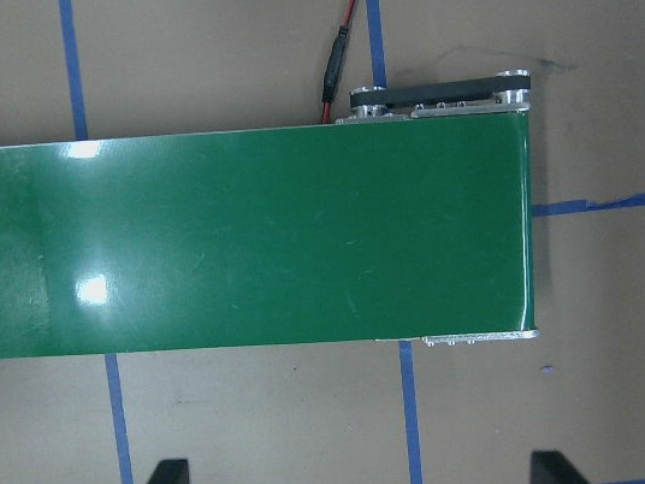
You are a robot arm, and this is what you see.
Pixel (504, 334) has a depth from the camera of 391 millimeters.
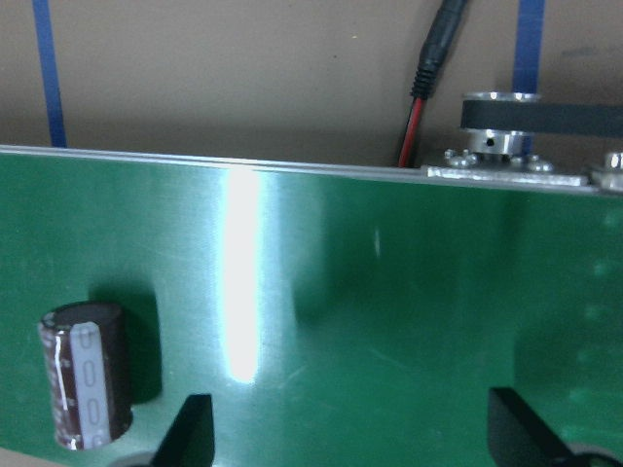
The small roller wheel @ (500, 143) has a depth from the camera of 161 millimeters.
